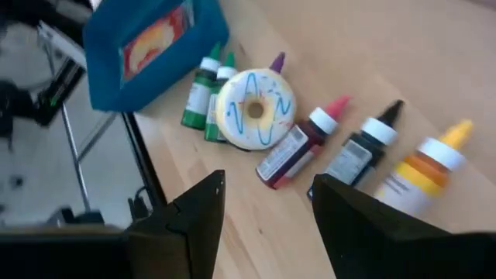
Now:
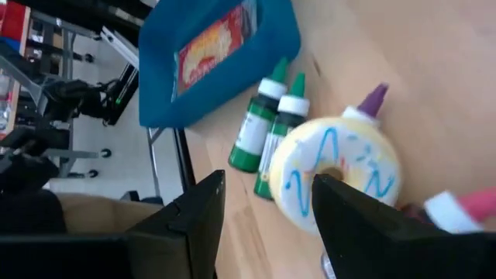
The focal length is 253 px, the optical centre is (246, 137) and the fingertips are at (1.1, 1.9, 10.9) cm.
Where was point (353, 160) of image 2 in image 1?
[266, 91]
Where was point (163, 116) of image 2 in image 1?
[114, 102]
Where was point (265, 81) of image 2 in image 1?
[205, 60]
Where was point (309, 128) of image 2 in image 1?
[239, 75]
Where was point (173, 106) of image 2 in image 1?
[123, 92]
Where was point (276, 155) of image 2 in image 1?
[218, 97]
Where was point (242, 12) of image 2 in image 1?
[181, 11]
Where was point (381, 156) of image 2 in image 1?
[282, 88]
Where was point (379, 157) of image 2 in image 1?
[281, 89]
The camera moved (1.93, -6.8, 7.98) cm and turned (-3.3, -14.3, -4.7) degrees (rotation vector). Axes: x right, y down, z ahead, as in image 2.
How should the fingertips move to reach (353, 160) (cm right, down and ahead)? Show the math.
Same point in image 1: (266, 91)
Lens distortion: small
Without the rotation = (266, 91) rotated by (3.3, 14.3, 4.7) degrees = (338, 77)
Disparity in y = 77 - 160 = -83 px
Pixels from centre = 77 - 137 = -60 px
Depth = (focal length * move down - pixels from centre * move ahead) / disparity = (253 * (-6.8) - (-60) * 7.98) / (-83) = (-1720.4 - (-478.8)) / (-83) = -1241.6 / (-83) = 15.0 cm
Right of the camera = (x - centre x) * depth / focal length = (353 - 246) * 15.0 / 253 = 6.3 cm
Down from the camera = (y - centre y) * depth / focal length = (160 - 137) * 15.0 / 253 = 1.4 cm
From the fingertips = (right, down, depth) - fingertips = (6.3, 1.4, 15.0) - (1.1, 1.9, 10.9) = (5.2, -0.5, 4.1) cm
If I closed now, would that point be between the fingertips? no
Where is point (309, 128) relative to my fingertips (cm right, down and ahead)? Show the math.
Same point in image 1: (239, 75)
Lens distortion: small
Without the rotation = (239, 75) rotated by (3.3, 14.3, 4.7) degrees = (309, 60)
Disparity in y = 60 - 128 = -68 px
Pixels from centre = 60 - 137 = -77 px
Depth = (focal length * move down - pixels from centre * move ahead) / disparity = (253 * (-6.8) - (-77) * 7.98) / (-68) = (-1720.4 - (-614.46)) / (-68) = -1105.94 / (-68) = 16.3 cm
Right of the camera = (x - centre x) * depth / focal length = (309 - 246) * 16.3 / 253 = 4.1 cm
Down from the camera = (y - centre y) * depth / focal length = (128 - 137) * 16.3 / 253 = -0.6 cm
From the fingertips = (right, down, depth) - fingertips = (4.1, -0.6, 16.3) - (1.1, 1.9, 10.9) = (3.0, -2.5, 5.4) cm
If I closed now, would that point be between the fingertips? no
